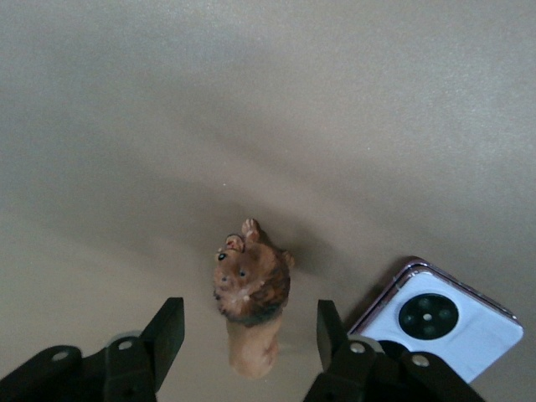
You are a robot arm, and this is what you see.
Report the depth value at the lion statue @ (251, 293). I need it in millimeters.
About 124 millimeters from the camera.
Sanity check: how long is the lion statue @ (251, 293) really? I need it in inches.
About 3.1 inches.
